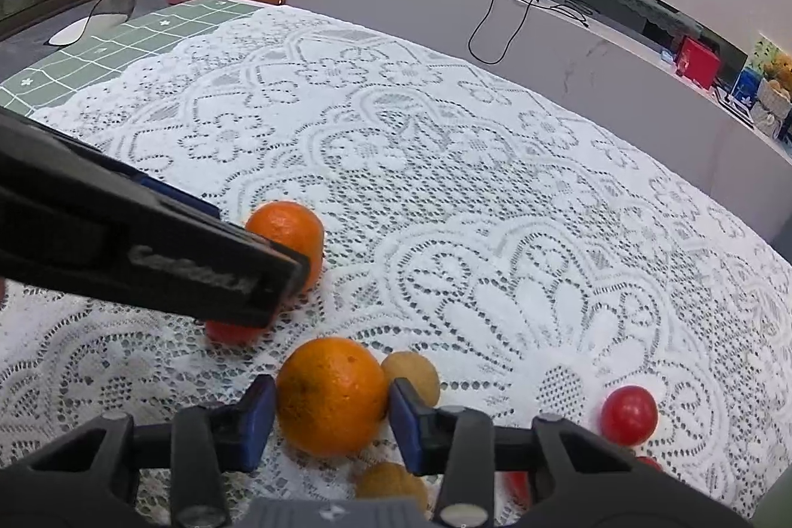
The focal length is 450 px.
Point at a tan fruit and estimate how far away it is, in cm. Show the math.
Position in the image: (411, 366)
Edge pixels: (385, 359), (440, 388)
Apparent span = sqrt((440 - 385)^2 + (388 - 359)^2) = 62 px
Physical span ≈ 2.5 cm
Depth = focal length * physical span / apparent span = 450 * 2.5 / 62 = 18.1 cm
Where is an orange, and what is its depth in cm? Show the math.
Position in the image: (332, 385)
Edge pixels: (331, 337), (331, 456)
Apparent span = 456 - 337 = 119 px
Physical span ≈ 4.0 cm
Depth = focal length * physical span / apparent span = 450 * 4.0 / 119 = 15.1 cm
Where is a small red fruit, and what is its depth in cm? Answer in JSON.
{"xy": [631, 417], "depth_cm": 16.4}
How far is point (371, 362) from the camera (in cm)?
14.8
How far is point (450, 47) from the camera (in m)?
1.365
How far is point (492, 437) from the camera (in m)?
0.086
